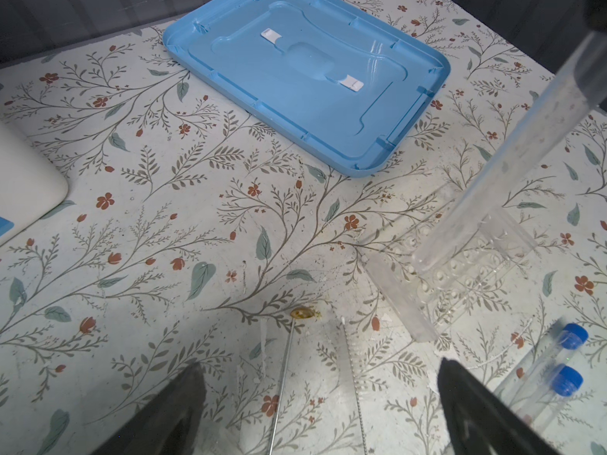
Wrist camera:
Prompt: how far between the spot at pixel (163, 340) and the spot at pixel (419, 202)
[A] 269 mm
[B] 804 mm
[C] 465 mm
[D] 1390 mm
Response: A

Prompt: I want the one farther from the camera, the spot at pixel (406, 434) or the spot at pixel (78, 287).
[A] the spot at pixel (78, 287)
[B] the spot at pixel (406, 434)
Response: A

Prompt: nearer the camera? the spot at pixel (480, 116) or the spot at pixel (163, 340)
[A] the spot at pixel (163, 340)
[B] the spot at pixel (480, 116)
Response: A

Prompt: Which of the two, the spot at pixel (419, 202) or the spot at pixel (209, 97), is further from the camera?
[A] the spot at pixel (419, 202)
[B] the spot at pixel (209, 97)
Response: B

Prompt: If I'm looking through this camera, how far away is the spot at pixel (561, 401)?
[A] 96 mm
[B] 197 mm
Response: B

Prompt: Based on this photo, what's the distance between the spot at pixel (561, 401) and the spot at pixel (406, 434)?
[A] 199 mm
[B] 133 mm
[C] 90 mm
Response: B

